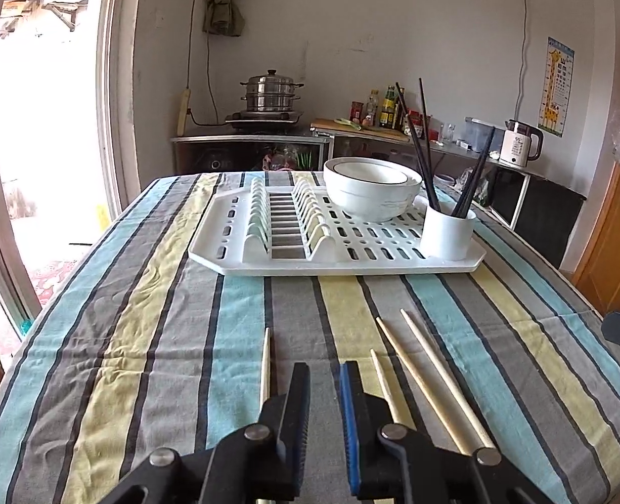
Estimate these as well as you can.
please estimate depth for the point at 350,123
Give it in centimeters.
Depth: 137.1 cm.
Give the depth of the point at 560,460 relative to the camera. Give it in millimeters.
142 mm from the camera.
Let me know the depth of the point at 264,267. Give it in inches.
It's 13.0 in away.
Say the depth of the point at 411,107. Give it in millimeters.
The camera is 1590 mm from the point at 411,107.
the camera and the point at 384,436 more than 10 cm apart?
no
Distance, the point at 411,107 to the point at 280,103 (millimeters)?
Straight line: 754 mm.
